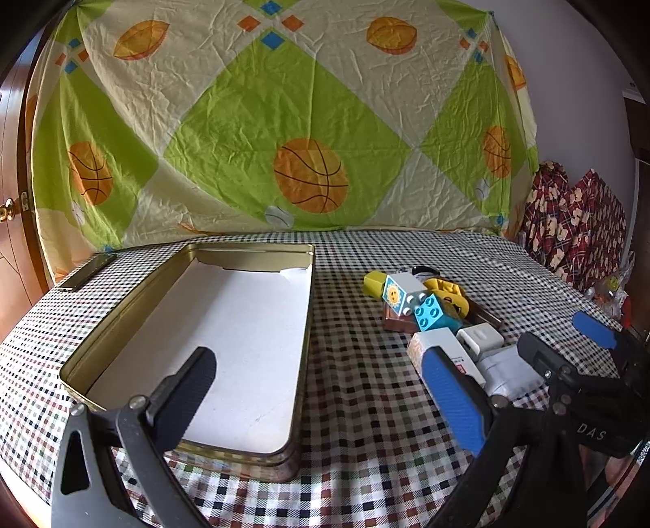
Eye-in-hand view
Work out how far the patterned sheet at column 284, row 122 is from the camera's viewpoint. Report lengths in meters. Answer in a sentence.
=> From the lens, the patterned sheet at column 284, row 122 is about 0.409 meters away.
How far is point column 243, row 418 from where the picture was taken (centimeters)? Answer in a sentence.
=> The range from the camera to point column 243, row 418 is 15.3 centimeters.
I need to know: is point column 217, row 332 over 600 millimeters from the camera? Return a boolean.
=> False
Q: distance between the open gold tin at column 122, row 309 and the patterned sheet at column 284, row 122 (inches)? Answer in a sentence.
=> A straight line from the open gold tin at column 122, row 309 to the patterned sheet at column 284, row 122 would be 16.4 inches long.
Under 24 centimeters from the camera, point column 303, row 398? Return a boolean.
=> True
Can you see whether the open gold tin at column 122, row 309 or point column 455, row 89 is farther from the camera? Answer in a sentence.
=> Comparing how far the open gold tin at column 122, row 309 and point column 455, row 89 are from the camera, the farther is point column 455, row 89.
